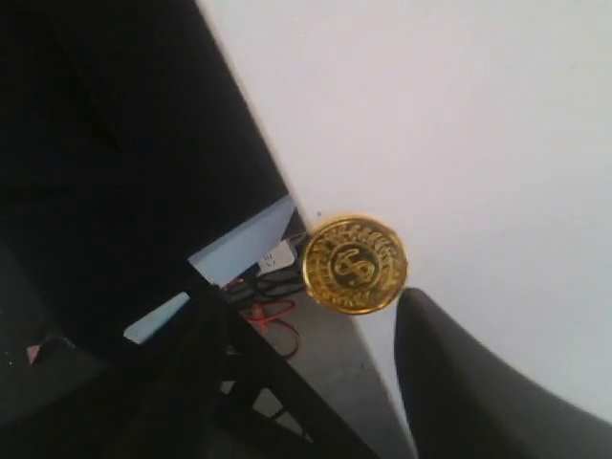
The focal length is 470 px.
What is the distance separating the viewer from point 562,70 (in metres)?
0.136

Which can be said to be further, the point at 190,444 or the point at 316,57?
the point at 316,57

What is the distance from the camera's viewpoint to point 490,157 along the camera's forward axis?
0.143 meters

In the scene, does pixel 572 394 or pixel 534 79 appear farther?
pixel 572 394

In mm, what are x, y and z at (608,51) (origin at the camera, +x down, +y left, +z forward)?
(-45, -86, 135)

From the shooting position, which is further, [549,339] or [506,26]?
[549,339]

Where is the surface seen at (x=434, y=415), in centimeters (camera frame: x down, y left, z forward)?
(3.7, -2.3, 8.6)

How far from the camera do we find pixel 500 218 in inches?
5.79

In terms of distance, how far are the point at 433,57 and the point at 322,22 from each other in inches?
1.33

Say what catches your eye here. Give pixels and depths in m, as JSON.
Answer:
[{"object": "gold coin", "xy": [354, 265], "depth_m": 0.149}]

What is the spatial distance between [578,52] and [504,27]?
0.073ft

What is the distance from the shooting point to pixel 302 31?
0.138m

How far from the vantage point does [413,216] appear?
14.8 centimetres

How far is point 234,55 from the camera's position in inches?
5.52

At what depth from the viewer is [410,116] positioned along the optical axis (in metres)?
0.141

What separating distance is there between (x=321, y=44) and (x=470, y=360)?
9.6 cm

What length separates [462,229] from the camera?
0.487 feet

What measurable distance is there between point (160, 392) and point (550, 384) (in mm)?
140
